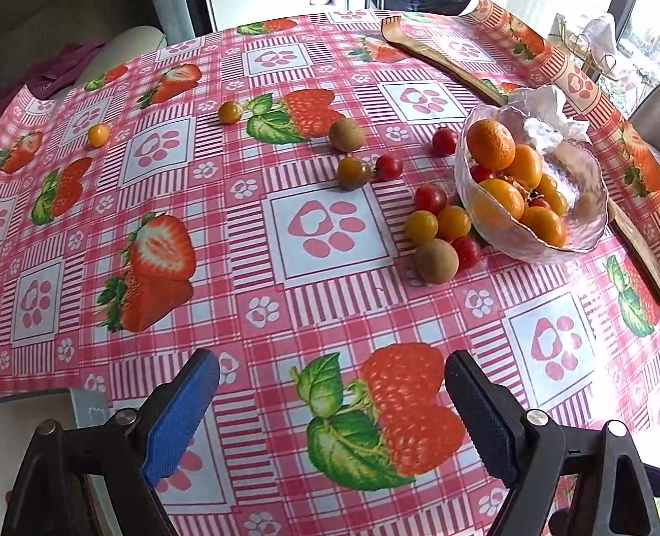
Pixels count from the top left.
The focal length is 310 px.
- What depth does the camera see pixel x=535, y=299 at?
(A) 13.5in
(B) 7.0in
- B
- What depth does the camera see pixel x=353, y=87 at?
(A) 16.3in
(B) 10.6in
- B
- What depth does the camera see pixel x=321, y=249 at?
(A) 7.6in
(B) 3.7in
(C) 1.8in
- A
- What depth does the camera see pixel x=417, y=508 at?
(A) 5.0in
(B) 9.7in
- A
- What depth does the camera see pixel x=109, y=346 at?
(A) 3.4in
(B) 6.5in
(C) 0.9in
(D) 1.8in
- B
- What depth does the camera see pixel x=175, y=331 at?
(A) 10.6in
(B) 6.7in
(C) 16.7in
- B
